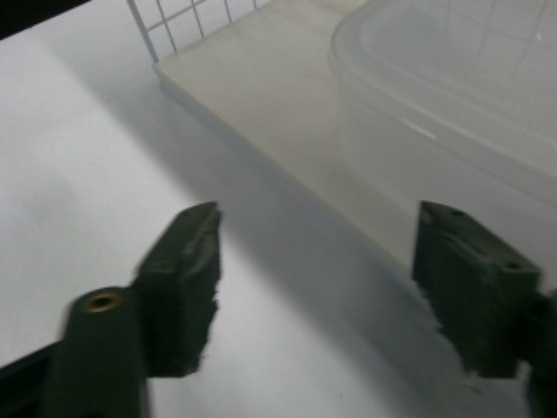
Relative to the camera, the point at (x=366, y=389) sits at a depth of 14.1 cm.
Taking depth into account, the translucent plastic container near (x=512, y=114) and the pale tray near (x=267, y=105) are 13.2 cm apart.
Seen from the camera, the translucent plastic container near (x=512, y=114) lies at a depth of 19.3 cm.
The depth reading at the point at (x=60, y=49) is 31.8 cm.
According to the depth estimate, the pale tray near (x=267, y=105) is 22.0 cm from the camera.
